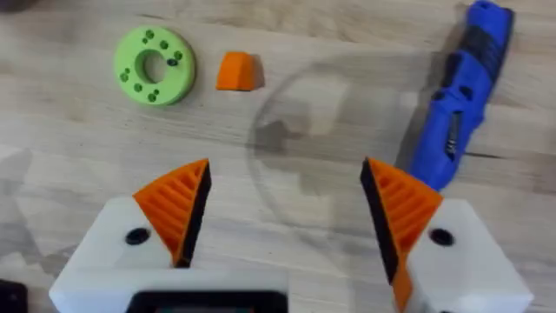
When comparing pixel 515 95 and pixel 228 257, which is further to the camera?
pixel 228 257

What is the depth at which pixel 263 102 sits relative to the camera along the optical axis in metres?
0.373

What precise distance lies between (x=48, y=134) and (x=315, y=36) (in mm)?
353

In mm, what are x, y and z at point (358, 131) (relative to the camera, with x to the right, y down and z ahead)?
(89, -23, 371)

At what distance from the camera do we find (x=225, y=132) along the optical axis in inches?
15.10

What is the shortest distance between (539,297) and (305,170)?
1.080 feet

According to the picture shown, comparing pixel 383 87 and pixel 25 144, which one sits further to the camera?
pixel 25 144

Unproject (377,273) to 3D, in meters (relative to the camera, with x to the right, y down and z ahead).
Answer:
(0.121, 0.154, 0.402)

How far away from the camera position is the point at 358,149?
1.230ft

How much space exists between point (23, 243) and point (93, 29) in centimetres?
30.7

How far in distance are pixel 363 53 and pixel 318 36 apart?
5.4 centimetres

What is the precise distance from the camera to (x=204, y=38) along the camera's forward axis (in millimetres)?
366

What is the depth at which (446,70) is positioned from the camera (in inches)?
12.97

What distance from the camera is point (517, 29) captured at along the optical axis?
340 millimetres

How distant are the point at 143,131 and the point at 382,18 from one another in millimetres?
308

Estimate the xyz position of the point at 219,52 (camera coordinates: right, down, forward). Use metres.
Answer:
(-0.072, -0.115, 0.367)

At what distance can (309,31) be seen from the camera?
35.6cm

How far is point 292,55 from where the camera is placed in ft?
1.187

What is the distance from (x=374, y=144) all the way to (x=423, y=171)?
0.062m

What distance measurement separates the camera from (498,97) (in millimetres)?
353

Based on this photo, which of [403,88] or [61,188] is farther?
[61,188]
